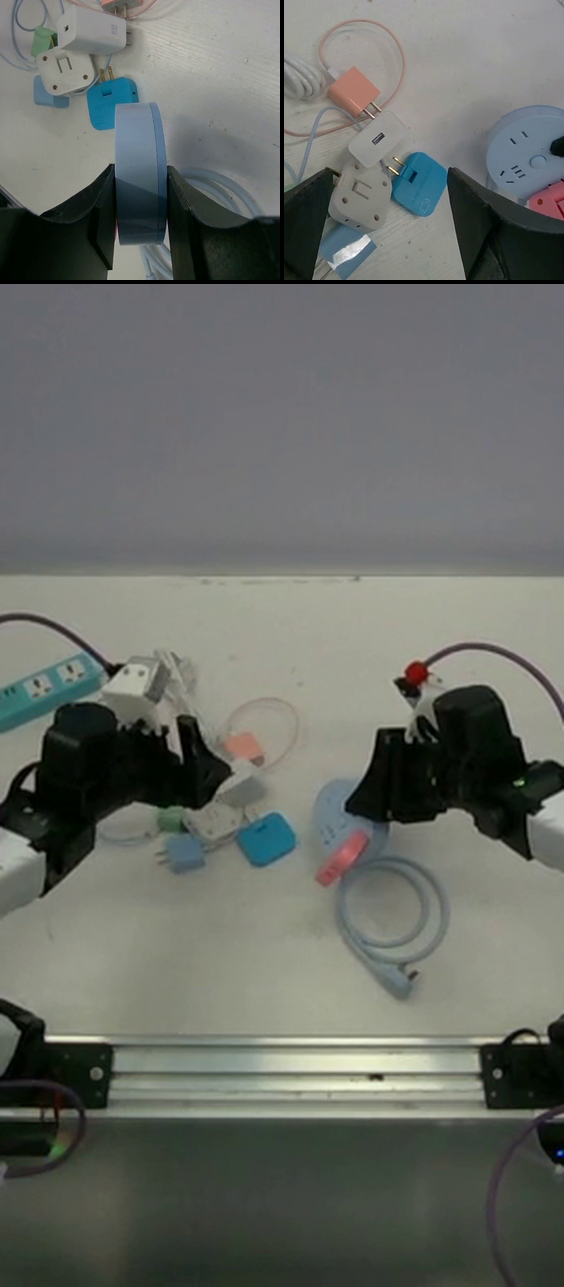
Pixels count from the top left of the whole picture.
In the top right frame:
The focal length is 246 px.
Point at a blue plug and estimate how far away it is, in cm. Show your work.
Pixel: (418, 182)
Opposite edges: (405, 208), (435, 161)
Size in pixels = √((435 - 405)² + (208 - 161)²) = 56 px
Physical size ≈ 6.5 cm
Depth = focal length · physical size / size in pixels = 246 · 6.5 / 56 = 28.6 cm
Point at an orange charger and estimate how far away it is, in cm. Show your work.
Pixel: (354, 91)
Opposite edges: (345, 109), (371, 82)
Size in pixels = √((371 - 345)² + (109 - 82)²) = 37 px
Physical size ≈ 4.1 cm
Depth = focal length · physical size / size in pixels = 246 · 4.1 / 37 = 27.3 cm
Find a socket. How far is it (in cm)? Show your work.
Pixel: (532, 151)
Opposite edges: (515, 110), (545, 186)
Size in pixels = √((545 - 515)² + (186 - 110)²) = 82 px
Physical size ≈ 8.4 cm
Depth = focal length · physical size / size in pixels = 246 · 8.4 / 82 = 25.2 cm
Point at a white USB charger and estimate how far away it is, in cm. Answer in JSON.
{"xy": [378, 141], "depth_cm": 22.5}
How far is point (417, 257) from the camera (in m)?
0.275
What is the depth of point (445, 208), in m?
0.302
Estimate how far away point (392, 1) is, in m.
0.344
